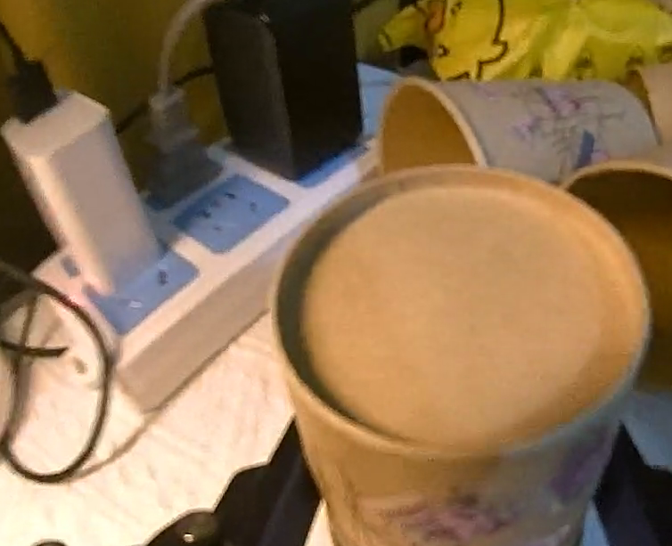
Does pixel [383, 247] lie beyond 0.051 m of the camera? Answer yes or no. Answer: Yes.
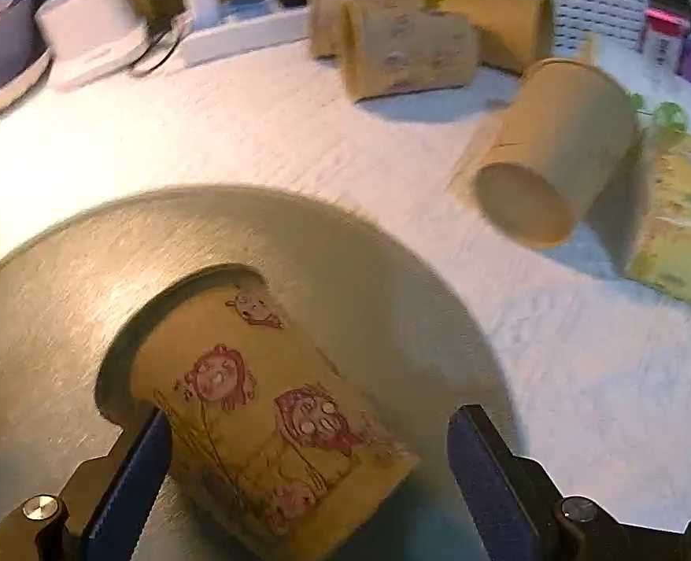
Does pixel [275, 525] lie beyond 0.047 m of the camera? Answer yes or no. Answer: Yes.
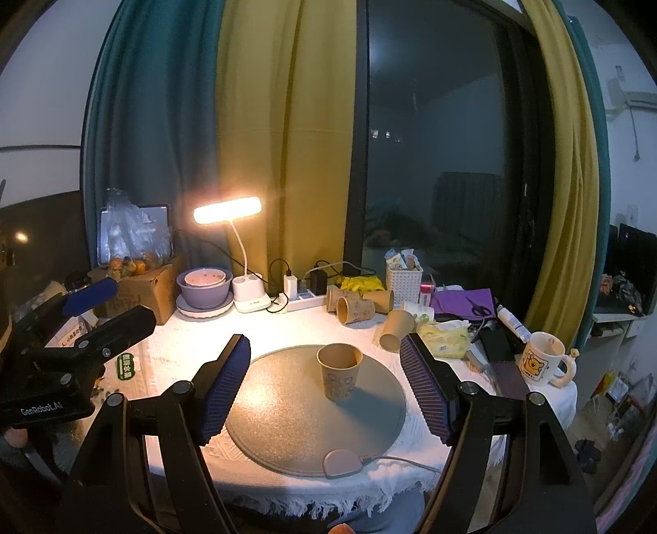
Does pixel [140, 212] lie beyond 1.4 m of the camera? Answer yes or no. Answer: No.
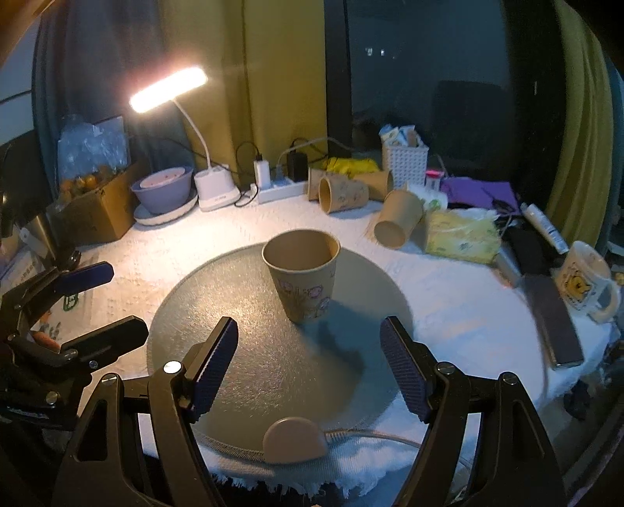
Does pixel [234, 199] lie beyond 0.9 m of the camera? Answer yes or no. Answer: No.
